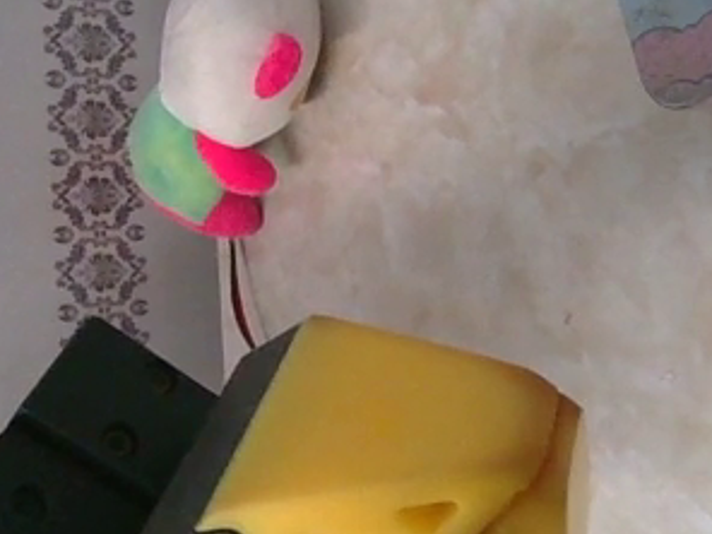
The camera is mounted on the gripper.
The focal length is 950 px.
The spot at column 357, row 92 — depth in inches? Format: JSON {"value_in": 21.2}
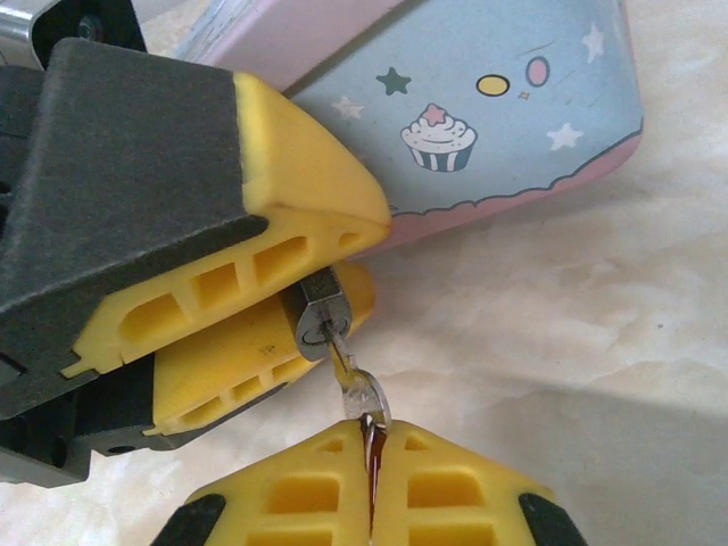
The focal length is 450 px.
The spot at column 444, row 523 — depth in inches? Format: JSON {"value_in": 2.3}
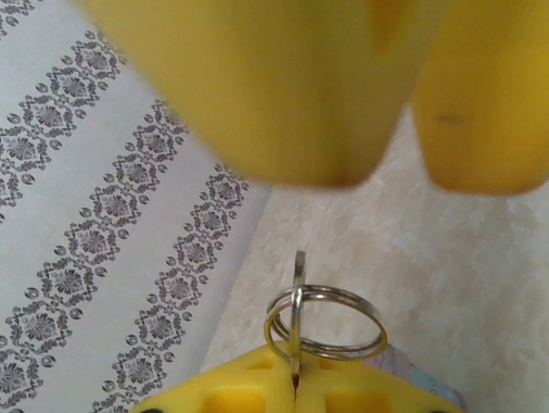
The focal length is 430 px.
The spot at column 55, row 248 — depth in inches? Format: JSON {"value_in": 21.3}
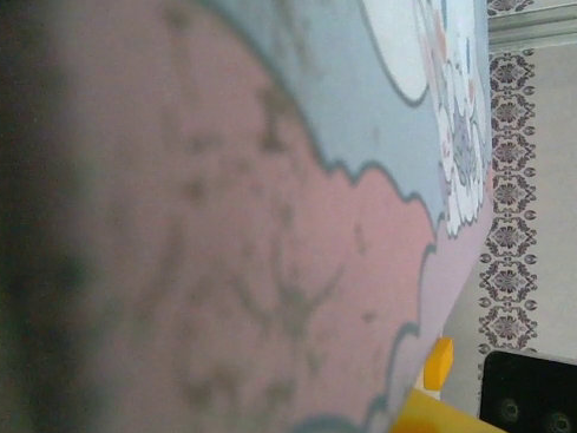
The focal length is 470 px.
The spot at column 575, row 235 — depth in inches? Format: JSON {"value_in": 22.4}
